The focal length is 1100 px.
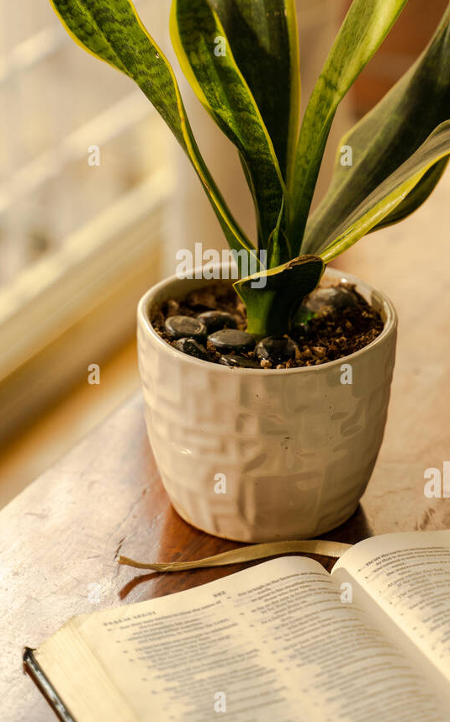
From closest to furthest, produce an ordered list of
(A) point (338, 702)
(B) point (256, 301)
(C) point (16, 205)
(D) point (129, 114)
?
(A) point (338, 702), (B) point (256, 301), (C) point (16, 205), (D) point (129, 114)

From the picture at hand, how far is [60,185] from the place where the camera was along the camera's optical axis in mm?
2107

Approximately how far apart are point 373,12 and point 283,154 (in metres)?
0.13

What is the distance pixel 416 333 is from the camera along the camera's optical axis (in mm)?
1060

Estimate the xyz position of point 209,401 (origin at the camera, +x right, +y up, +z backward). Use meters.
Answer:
(-0.01, -0.03, -0.72)

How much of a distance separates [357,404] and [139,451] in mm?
237

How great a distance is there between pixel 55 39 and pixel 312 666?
157cm

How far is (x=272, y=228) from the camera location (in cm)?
75

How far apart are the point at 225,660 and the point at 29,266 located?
1540 mm

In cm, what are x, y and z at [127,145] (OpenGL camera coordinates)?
(-22, 48, -243)

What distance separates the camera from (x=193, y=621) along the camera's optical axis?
0.70 metres

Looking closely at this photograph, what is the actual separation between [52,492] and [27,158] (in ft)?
4.28

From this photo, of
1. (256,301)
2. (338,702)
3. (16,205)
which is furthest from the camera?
(16,205)

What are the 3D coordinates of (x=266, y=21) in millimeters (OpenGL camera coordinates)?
(29, 236, -752)

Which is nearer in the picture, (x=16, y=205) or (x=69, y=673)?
(x=69, y=673)

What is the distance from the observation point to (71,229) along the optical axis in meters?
2.11

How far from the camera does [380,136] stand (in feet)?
2.61

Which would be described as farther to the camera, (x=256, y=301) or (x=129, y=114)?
(x=129, y=114)

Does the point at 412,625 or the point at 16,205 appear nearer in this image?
the point at 412,625

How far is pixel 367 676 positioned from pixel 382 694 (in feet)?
0.05

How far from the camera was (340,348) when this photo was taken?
0.76m

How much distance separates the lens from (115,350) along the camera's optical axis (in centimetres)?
204

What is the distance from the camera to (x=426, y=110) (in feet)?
2.56
